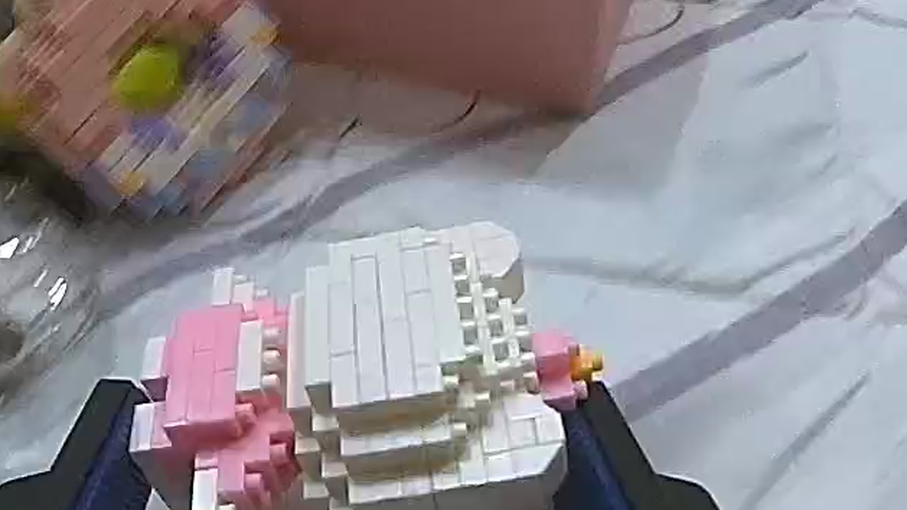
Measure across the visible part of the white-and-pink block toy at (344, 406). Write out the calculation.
Actual span ≈ 5.9 cm
Edge pixels: (132, 446), (598, 359)
Apparent span = √((598 - 132)² + (446 - 359)²) = 474 px
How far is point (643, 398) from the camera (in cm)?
13.1
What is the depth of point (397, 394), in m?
0.09
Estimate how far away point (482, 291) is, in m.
0.11
